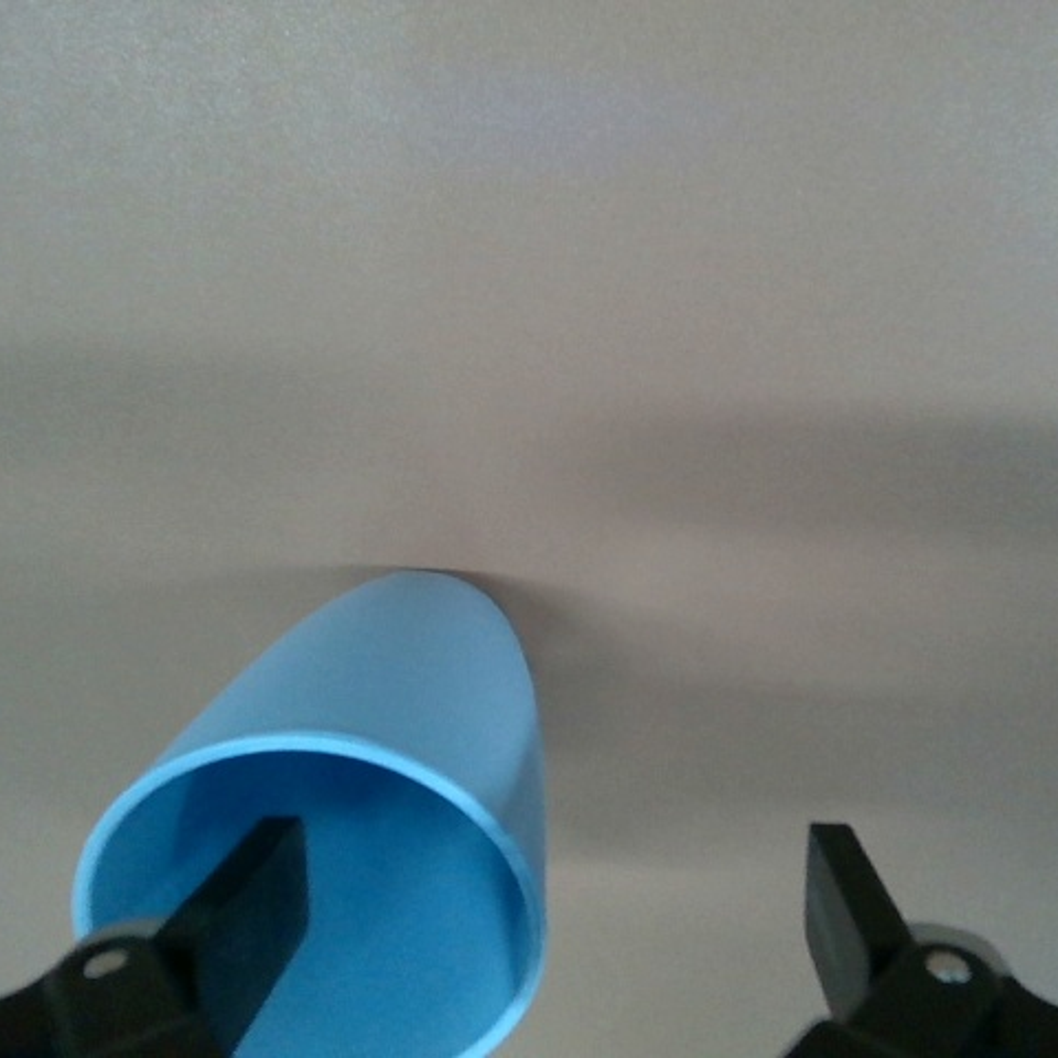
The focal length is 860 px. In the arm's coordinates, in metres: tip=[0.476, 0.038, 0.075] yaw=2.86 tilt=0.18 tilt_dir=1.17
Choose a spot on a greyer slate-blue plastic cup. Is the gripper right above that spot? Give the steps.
Greyer slate-blue plastic cup: at (382, 726)
Going straight down, the gripper lands at: (564, 842)
Offset right in the image ≈ -0.028 m
Offset up in the image ≈ 0.035 m
Image right, in the arm's axes = (cos(yaw), sin(yaw)) = (cos(2.86), sin(2.86)) = (-0.961, 0.278)
Image up, in the arm's axes = (-sin(yaw), cos(yaw)) = (-0.278, -0.961)
Move = offset right · image right + offset up · image up = -0.028 · (-0.961, 0.278) + 0.035 · (-0.278, -0.961) = (0.017, -0.041) m
Goal = tip + move = (0.476, 0.038) + (0.017, -0.041) = (0.493, -0.003) m
Distance to move = √(0.017² + (-0.041)²) = 0.044 m
Lined up (within 0.02 m)? 0.044 ≥ 0.02, so no
